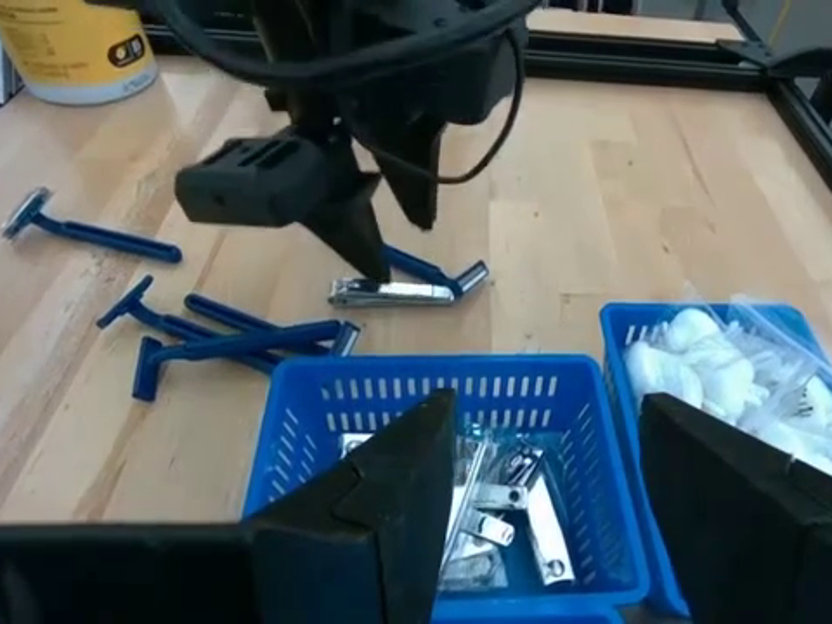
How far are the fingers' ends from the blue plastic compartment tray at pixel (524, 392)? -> 17.5cm.
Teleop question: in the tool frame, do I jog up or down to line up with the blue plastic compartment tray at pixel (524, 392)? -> Down.
